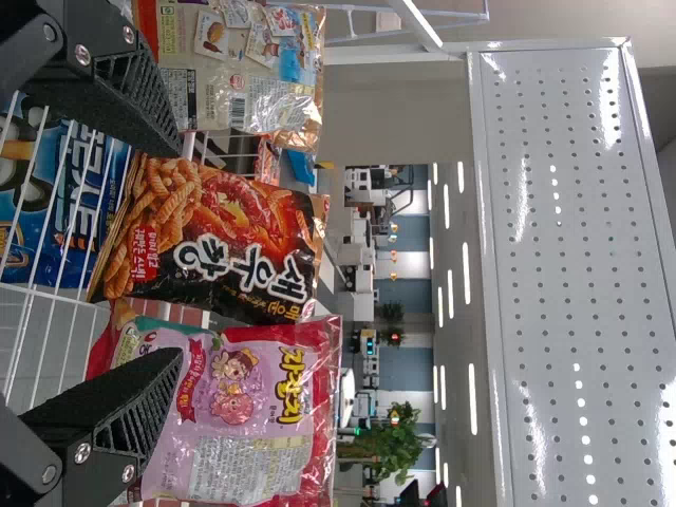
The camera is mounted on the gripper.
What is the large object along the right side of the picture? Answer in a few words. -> A white metal panel with holes
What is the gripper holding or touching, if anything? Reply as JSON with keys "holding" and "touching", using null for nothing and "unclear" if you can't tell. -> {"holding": null, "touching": "unclear"}
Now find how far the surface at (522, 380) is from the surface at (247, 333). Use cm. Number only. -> 25.9
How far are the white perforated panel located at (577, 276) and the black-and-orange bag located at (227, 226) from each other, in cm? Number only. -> 34.1
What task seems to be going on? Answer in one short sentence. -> A robot gripper seems to be reaching for a snack bag on a store-style rack.
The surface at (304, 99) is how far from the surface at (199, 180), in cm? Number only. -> 17.1
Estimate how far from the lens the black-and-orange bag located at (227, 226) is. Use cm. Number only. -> 37.0
